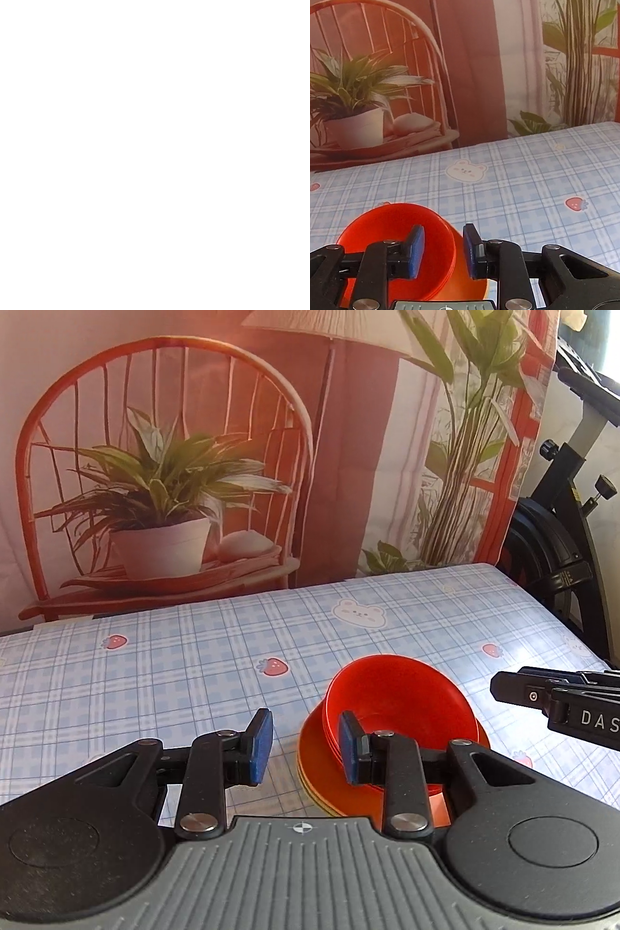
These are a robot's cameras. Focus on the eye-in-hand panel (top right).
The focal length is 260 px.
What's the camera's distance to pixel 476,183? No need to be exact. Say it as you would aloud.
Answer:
thirty-nine centimetres
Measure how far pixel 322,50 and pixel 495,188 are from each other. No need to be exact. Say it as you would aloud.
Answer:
forty-two centimetres
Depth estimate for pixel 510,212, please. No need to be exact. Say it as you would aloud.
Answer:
thirty-three centimetres
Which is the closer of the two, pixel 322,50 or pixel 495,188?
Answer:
pixel 495,188
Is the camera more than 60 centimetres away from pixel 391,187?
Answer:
nope
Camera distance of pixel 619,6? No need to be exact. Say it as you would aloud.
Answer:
forty-three centimetres
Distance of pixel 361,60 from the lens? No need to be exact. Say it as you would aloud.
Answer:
forty-six centimetres
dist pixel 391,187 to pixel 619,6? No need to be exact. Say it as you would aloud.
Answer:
sixty centimetres
